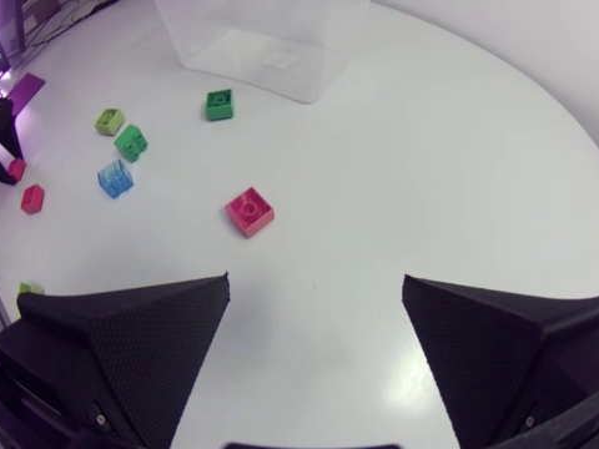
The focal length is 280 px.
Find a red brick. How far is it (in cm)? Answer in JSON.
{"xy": [250, 211], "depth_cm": 25.4}
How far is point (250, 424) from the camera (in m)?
0.181
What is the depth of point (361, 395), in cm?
20.0
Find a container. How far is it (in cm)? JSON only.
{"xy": [262, 50], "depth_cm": 29.5}
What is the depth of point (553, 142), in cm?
36.6
